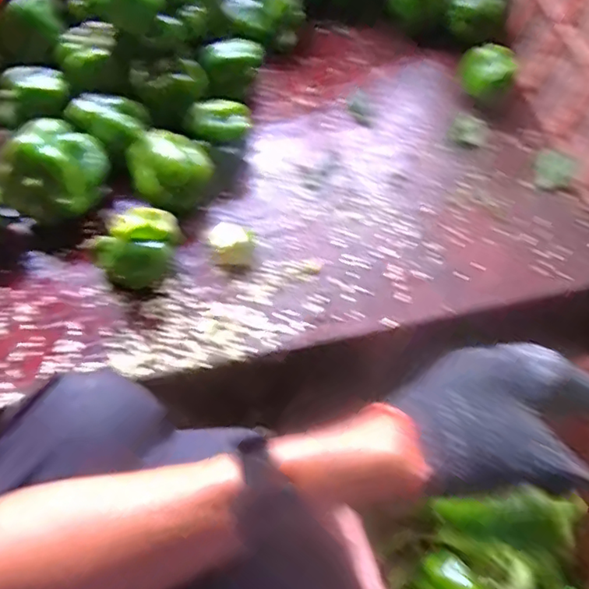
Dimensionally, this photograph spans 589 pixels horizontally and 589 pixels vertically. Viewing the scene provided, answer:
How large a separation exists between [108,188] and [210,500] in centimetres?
42.5

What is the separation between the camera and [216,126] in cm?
61.0

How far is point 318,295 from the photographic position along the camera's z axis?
1.912ft

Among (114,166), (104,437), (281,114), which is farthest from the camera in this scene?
(281,114)

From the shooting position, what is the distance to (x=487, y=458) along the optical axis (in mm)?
287

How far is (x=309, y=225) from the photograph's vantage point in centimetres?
62.7

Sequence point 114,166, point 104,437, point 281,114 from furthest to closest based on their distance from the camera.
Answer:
point 281,114 → point 114,166 → point 104,437

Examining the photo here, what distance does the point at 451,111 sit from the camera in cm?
73.0

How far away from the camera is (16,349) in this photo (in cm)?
53.9

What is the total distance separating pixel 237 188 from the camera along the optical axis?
64.0cm

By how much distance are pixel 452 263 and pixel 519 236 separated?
8.2cm

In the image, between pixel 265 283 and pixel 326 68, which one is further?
pixel 326 68

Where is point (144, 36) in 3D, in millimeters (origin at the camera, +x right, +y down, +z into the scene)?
(-163, -278, 611)

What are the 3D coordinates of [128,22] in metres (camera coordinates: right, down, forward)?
(-0.180, -0.293, 0.609)

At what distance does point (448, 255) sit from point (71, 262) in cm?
40.1

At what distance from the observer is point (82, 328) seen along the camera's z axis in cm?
54.8

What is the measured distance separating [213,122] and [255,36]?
184mm

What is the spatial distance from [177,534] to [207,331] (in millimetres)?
285

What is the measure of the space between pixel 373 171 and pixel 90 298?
35.0 centimetres

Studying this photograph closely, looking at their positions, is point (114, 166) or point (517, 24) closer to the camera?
point (114, 166)

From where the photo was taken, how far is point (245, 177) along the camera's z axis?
0.644 metres

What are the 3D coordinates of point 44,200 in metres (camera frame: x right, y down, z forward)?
(-0.255, -0.096, 0.564)

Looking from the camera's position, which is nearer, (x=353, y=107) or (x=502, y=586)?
(x=502, y=586)
